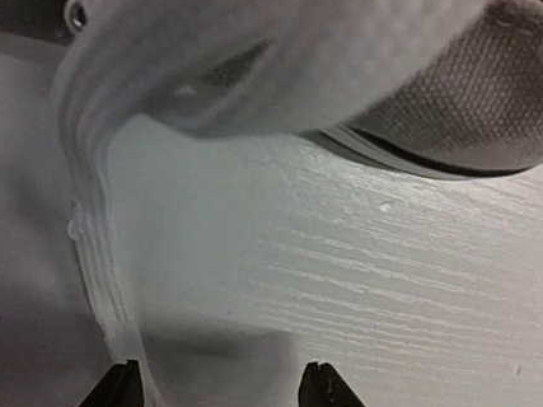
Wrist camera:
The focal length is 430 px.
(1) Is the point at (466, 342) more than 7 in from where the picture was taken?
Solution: No
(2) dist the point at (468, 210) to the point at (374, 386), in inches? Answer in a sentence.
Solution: The direct distance between the point at (468, 210) and the point at (374, 386) works out to 2.2 in.
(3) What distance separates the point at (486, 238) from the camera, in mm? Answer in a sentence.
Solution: From where the picture was taken, the point at (486, 238) is about 112 mm away.
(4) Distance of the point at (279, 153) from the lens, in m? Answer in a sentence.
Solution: Seen from the camera, the point at (279, 153) lies at a depth of 0.102 m.
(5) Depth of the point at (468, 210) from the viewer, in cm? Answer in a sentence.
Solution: Along the camera's viewing axis, the point at (468, 210) is 10.9 cm out.
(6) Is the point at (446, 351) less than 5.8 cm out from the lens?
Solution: No
